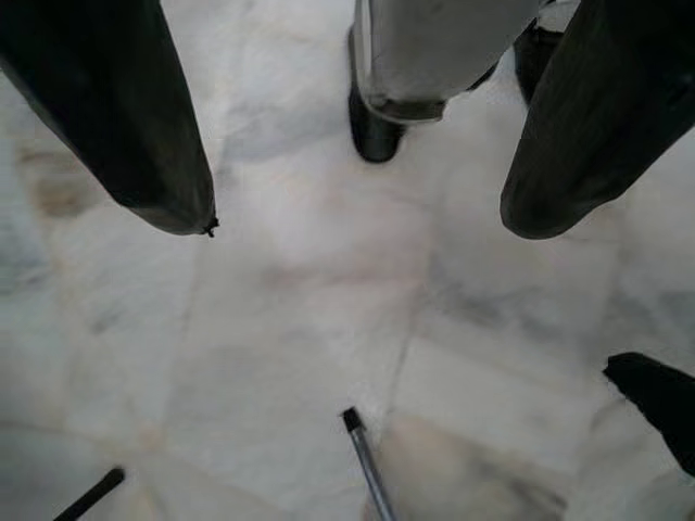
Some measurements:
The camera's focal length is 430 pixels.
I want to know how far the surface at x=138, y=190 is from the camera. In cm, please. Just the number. 7.3
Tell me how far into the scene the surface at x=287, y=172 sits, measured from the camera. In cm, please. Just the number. 61.9
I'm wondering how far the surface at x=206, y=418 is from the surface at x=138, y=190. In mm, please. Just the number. 642
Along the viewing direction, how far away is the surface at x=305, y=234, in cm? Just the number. 62.7
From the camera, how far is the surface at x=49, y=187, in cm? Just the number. 61.8
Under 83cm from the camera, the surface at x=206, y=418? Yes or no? yes
